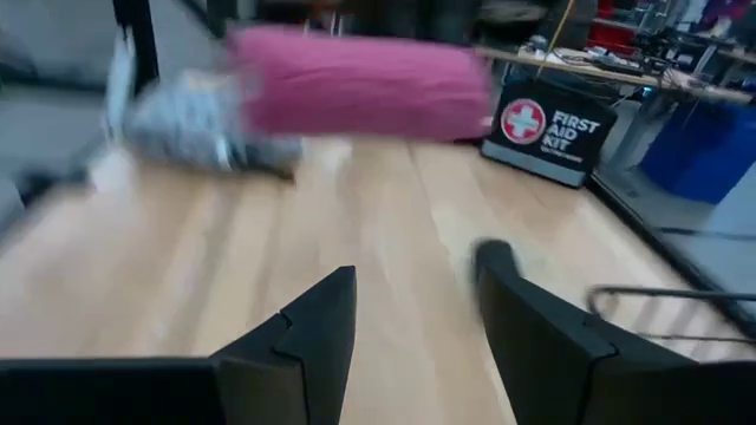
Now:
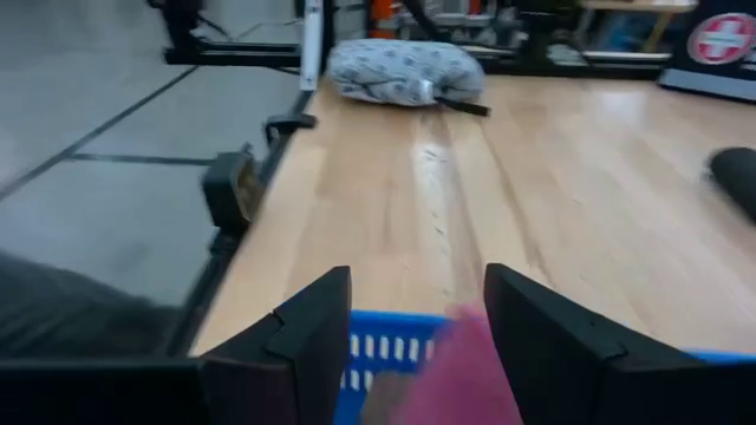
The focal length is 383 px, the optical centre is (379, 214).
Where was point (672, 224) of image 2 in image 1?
[409, 321]
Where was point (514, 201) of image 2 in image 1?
[261, 292]
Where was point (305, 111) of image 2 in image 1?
[82, 165]
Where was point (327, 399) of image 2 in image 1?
on the gripper
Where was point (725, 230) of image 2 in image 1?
[454, 328]
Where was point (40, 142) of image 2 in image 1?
out of view
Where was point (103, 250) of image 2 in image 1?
out of view
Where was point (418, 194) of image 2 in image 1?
[156, 282]
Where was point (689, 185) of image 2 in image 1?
[449, 272]
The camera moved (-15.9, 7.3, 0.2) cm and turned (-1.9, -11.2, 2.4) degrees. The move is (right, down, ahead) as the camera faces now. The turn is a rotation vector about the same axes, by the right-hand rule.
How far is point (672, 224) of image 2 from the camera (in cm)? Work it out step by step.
Match in image 1: (409, 321)
Lens distortion: small
Corrected for the turn = (409, 321) rotated by (1.9, 11.2, -2.4) degrees = (490, 308)
Shift in x = 490 − 672 = -182 px
Pixels from centre = 490 − 379 = 111 px
Depth = (focal length × move right − pixels from centre × move ahead) / shift = (383 × (-15.9) − 111 × 0.2) / (-182) = (-6089.7 − 22.2) / (-182) = -6111.9 / (-182) = 33.6 cm
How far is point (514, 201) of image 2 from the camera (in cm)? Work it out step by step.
Match in image 1: (261, 292)
Lens distortion: small
Corrected for the turn = (261, 292) rotated by (1.9, 11.2, -2.4) degrees = (343, 279)
Shift in x = 343 − 514 = -171 px
Pixels from centre = 343 − 379 = -36 px
Depth = (focal length × move right − pixels from centre × move ahead) / shift = (383 × (-15.9) − (-36) × 0.2) / (-171) = (-6089.7 − (-7.2)) / (-171) = -6082.5 / (-171) = 35.6 cm
